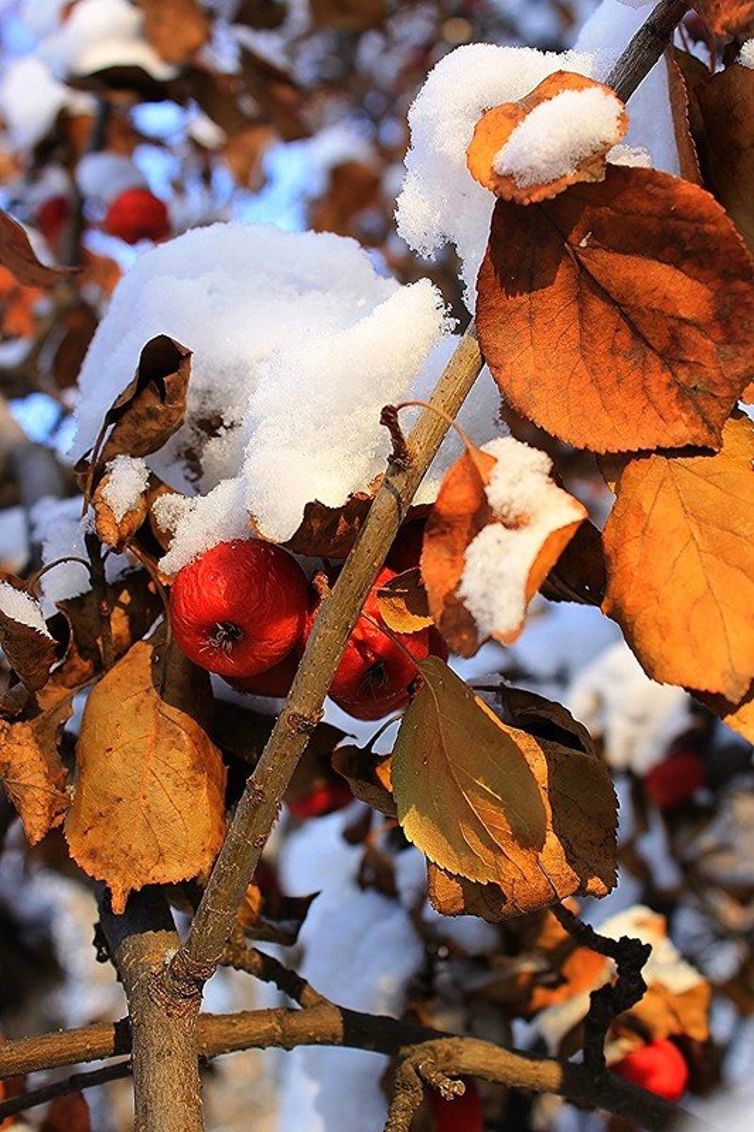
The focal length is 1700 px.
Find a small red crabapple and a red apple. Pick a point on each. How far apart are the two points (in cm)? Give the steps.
Small red crabapple: pixel (239, 607), depth ≈ 29.3 cm
Red apple: pixel (379, 662), depth ≈ 30.6 cm
Gap in the image plane ≈ 2.6 cm
Depth gap = 30.6 - 29.3 = 1.3 cm
Distance = sqrt(gap in the image plane^2 + depth gap^2) = sqrt(2.6^2 + 1.3^2) = 2.9 cm
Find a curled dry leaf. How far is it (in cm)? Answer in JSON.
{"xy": [147, 777], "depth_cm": 30.9}
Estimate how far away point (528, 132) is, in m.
0.27
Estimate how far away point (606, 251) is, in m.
0.27
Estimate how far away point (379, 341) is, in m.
0.30
